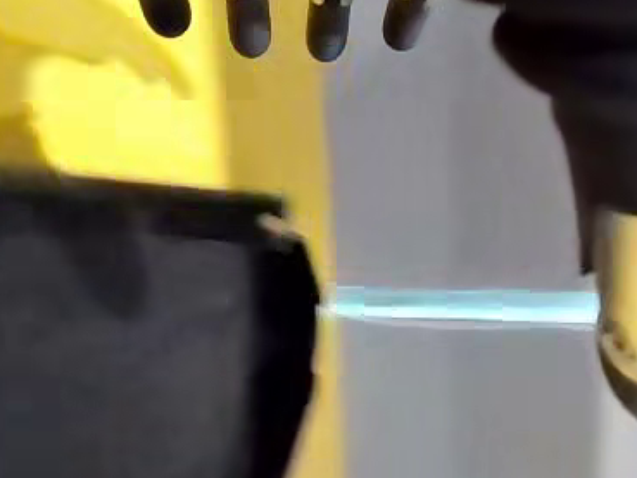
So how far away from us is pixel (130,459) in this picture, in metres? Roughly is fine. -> 0.12
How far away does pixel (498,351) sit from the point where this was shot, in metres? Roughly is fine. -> 0.61
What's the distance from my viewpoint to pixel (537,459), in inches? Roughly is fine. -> 24
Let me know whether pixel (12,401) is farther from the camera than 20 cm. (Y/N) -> N.
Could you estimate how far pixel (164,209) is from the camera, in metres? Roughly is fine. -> 0.12
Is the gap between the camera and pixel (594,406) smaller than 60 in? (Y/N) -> Y.
